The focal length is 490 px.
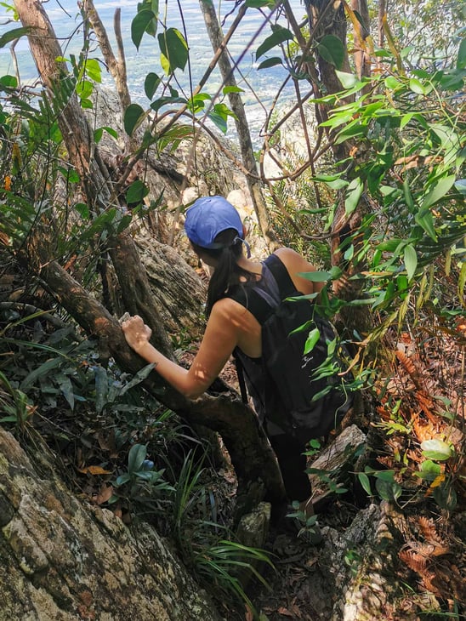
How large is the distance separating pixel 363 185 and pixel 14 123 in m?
1.98

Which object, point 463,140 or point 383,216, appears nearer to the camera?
point 463,140

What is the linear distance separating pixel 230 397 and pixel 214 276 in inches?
27.5

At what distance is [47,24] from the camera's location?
98.3 inches

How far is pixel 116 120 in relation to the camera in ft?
25.7

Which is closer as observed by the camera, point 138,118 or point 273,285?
point 138,118

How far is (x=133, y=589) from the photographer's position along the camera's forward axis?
174cm

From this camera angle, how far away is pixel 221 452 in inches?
121

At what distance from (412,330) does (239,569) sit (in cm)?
158

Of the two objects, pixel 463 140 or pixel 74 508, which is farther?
pixel 74 508

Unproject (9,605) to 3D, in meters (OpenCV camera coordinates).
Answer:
(-0.61, 0.80, 1.34)

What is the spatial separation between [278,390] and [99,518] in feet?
3.28

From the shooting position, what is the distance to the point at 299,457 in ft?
8.82

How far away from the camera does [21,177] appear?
2.17 metres

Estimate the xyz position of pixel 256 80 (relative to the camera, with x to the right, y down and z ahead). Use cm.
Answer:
(14, -138, 297)

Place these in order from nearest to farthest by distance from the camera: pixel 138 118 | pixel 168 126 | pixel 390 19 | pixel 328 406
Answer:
pixel 138 118 < pixel 168 126 < pixel 328 406 < pixel 390 19

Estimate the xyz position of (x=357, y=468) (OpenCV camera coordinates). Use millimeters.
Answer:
(693, 877, 2748)

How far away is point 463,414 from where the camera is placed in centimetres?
214

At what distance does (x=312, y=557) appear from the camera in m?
2.69

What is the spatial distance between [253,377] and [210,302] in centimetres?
46

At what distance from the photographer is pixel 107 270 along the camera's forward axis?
315cm

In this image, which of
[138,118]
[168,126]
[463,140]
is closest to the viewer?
[463,140]

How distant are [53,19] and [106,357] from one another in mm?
1906
